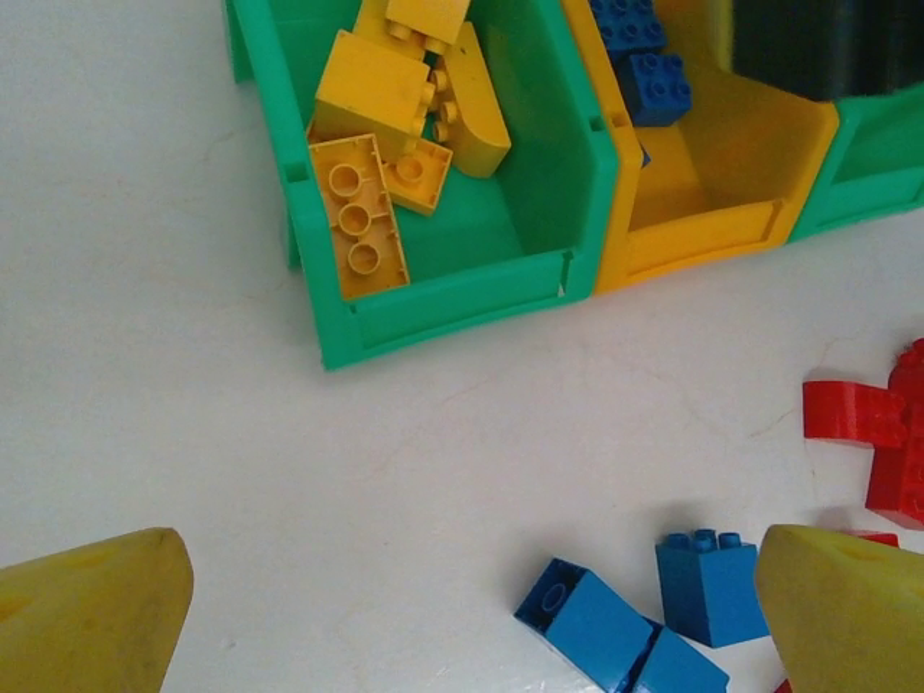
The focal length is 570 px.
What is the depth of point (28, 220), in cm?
22.1
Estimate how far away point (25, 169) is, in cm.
22.4
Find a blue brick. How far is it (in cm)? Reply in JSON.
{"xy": [569, 607], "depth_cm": 22.2}
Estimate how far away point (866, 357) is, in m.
0.336
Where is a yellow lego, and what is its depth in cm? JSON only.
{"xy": [469, 126], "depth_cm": 24.7}
